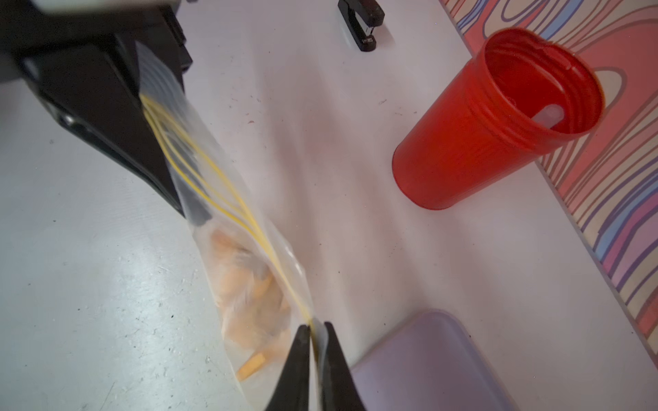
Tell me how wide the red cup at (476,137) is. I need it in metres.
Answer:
Around 0.097 metres, I'd say.
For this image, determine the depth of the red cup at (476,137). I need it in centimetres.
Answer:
Estimated at 20.0 centimetres.
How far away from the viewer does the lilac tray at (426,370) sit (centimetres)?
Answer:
25.0 centimetres, roughly.
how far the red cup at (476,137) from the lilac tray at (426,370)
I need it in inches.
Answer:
That's roughly 9.0 inches.
